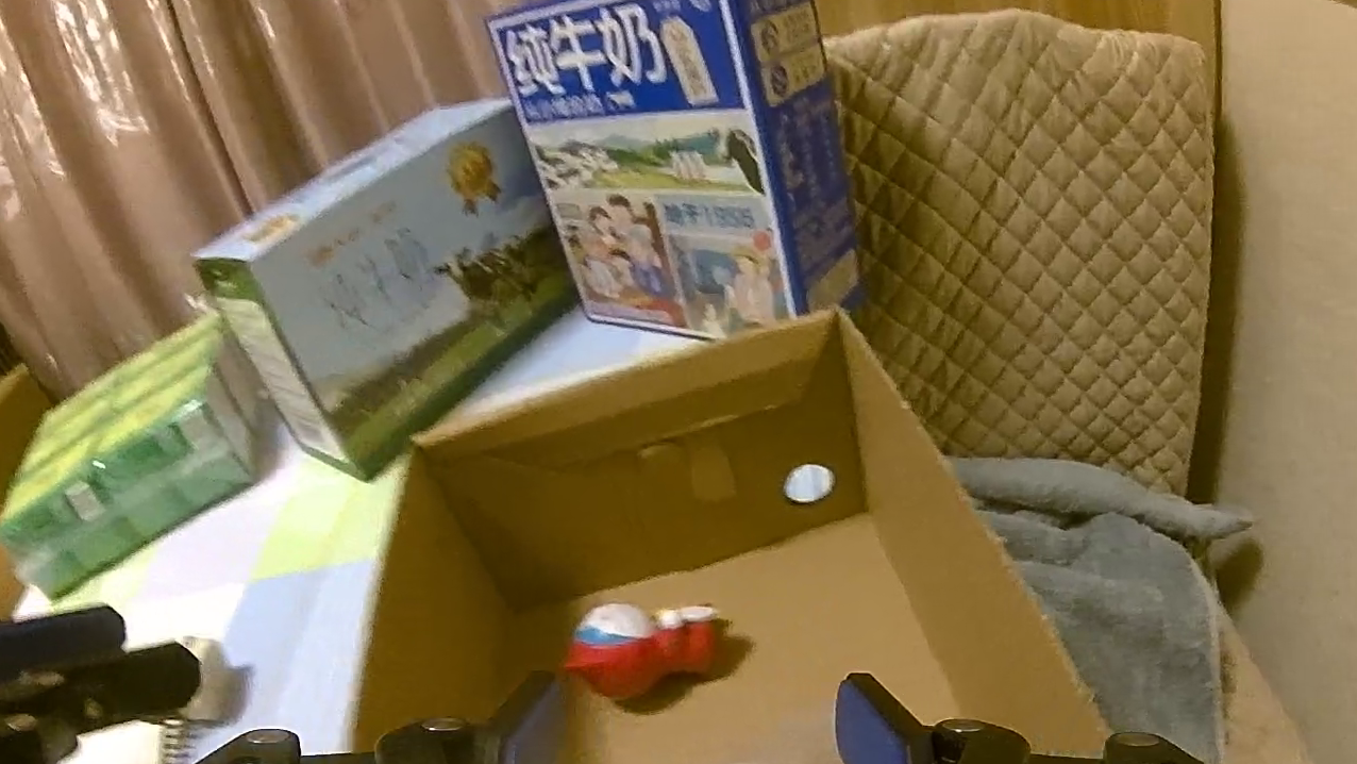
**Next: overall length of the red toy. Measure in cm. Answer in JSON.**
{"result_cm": 6.7}

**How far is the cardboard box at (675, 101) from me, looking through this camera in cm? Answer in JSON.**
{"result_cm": 46.7}

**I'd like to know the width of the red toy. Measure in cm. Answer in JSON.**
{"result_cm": 3.9}

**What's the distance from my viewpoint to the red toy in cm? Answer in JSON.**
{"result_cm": 35.3}

